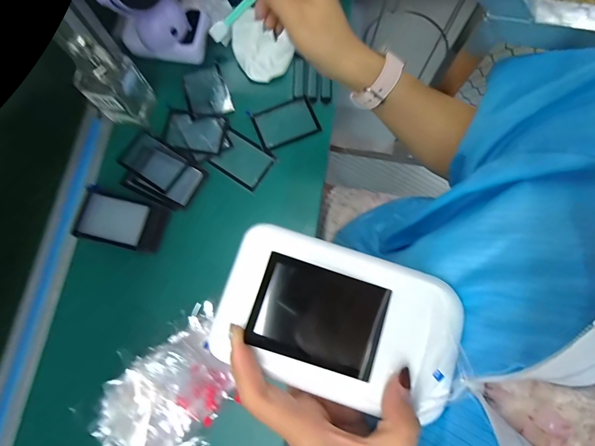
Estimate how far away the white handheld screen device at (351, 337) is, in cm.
20.3
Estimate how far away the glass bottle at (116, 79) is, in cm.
37.7
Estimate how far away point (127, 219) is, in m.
0.37
